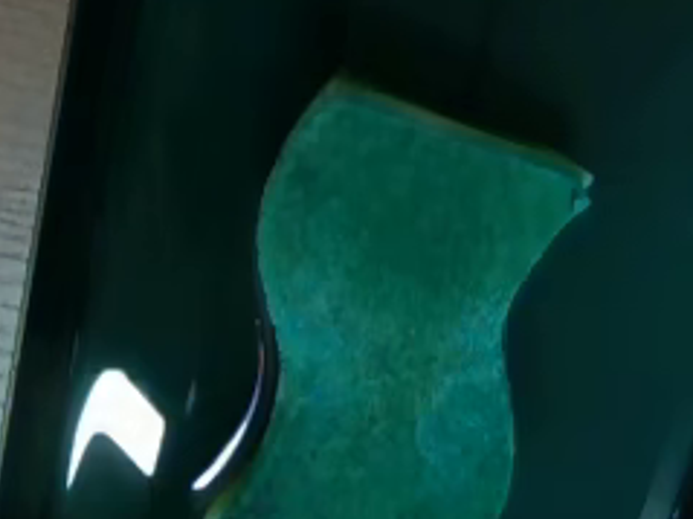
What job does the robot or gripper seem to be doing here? Probably picking up or placing a sponge
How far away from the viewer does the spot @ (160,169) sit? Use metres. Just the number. 0.239
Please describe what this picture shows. A green, wavy-sided object that looks like a sponge lies on a shiny, dark, tray-like surface with bright reflections, and a pale surface shows at the left edge.
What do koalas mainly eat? Koalas mainly eat eucalyptus leaves.
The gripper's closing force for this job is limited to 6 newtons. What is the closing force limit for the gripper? 6 newtons
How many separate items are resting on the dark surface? Just one
